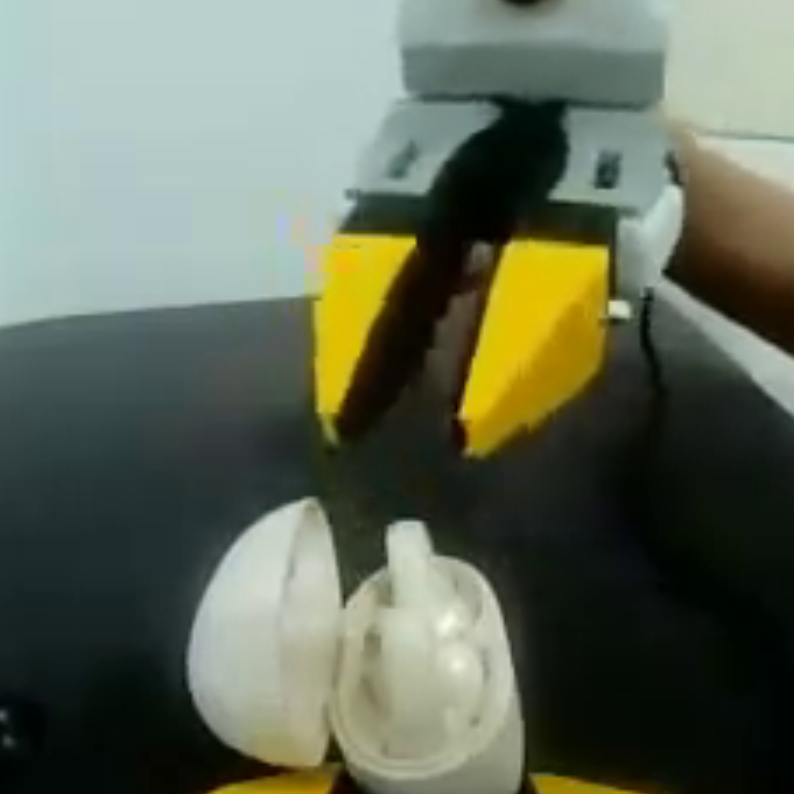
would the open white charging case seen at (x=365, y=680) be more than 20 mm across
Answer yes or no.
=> Yes.
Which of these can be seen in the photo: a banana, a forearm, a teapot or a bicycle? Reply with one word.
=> Forearm
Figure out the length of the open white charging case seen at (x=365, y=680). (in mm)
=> 49 mm.
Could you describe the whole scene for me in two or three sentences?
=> An open white earphone case is in the foreground over a dark table, with the yellow tips of a gripper just showing at the bottom edge. Beyond it is another gripper with yellow jaws and a grey and white body, with part of a person's arm to its right. The background is a pale wall.
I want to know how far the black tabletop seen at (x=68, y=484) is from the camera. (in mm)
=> 272 mm.
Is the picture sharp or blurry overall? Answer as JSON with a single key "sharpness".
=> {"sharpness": "blurry"}
